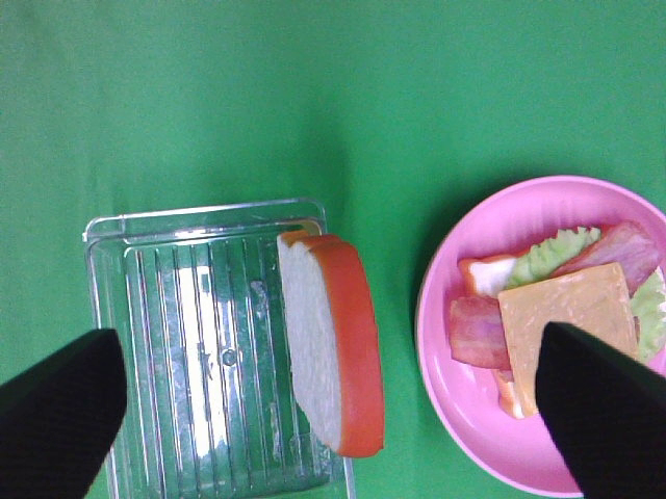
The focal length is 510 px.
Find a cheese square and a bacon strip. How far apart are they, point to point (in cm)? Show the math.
Cheese square: pixel (588, 298), depth ≈ 33.5 cm
Bacon strip: pixel (477, 340), depth ≈ 33.3 cm
Gap across the image ≈ 7.7 cm
Depth gap = 33.5 - 33.3 = 0.2 cm
Straight-line distance = √(gap across the image² + depth gap²) = √(7.7² + 0.2²) = 7.7 cm
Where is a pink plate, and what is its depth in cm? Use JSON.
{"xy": [514, 449], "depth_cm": 34.8}
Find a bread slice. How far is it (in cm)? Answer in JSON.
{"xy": [331, 327], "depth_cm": 21.3}
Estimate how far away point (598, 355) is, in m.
0.10
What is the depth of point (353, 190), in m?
0.35
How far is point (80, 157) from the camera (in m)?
0.33
